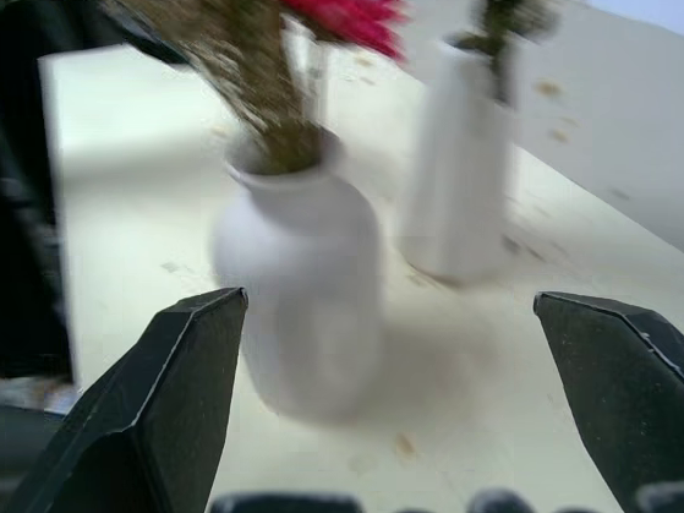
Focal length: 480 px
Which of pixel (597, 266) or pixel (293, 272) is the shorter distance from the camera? Pixel (293, 272).
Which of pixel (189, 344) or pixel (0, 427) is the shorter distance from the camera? Pixel (189, 344).
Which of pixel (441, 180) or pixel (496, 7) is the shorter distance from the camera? Pixel (496, 7).
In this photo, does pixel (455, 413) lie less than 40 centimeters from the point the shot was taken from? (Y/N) Y.
